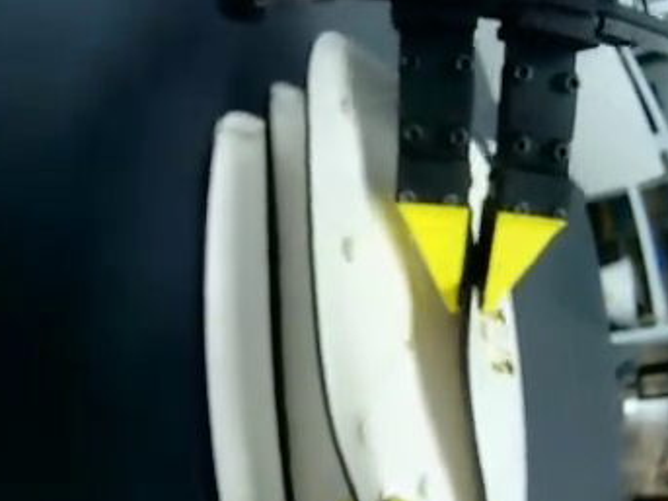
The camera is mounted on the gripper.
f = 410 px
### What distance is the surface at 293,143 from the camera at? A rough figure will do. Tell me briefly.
That's 17cm.

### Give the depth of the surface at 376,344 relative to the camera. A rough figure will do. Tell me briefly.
That's 12cm.

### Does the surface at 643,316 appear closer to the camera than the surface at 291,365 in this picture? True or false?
false

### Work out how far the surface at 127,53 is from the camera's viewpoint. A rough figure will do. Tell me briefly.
The depth is 15cm.

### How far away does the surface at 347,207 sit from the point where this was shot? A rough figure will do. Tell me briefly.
The depth is 13cm.

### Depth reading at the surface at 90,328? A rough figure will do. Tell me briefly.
The surface at 90,328 sits about 11cm away.

